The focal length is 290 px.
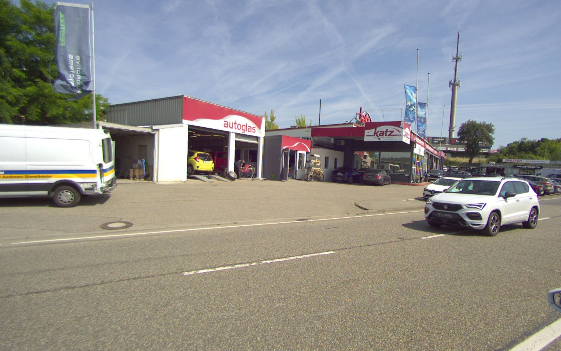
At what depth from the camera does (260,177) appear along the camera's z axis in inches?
860

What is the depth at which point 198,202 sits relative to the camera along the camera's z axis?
36.6 ft

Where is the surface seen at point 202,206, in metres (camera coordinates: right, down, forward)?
(-2.96, 1.04, 10.56)

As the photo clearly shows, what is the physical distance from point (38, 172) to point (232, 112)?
12.9 meters

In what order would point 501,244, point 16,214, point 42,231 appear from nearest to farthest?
point 501,244, point 42,231, point 16,214

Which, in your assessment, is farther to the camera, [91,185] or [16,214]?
[91,185]

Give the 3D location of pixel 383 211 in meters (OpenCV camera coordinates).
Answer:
(4.28, 1.37, 12.16)

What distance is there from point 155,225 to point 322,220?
16.8 ft

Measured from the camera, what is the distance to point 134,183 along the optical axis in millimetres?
13790

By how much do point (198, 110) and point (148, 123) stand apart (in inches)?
117

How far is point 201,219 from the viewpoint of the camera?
895 centimetres

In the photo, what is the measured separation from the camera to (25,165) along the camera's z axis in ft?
29.0

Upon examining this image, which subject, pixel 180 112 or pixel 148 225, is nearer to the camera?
pixel 148 225

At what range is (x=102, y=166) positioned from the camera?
978cm

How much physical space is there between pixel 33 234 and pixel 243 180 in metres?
12.7

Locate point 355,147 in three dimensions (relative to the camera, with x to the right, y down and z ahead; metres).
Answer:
(7.60, -3.02, 29.95)

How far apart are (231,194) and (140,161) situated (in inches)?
237

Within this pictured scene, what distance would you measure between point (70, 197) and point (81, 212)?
1.33 metres

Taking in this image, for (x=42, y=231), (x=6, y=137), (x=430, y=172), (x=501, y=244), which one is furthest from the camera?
(x=430, y=172)

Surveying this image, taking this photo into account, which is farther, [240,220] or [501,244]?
[240,220]

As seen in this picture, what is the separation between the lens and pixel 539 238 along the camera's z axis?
23.7ft

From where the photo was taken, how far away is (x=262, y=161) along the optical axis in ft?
77.0

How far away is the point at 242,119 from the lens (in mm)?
21179
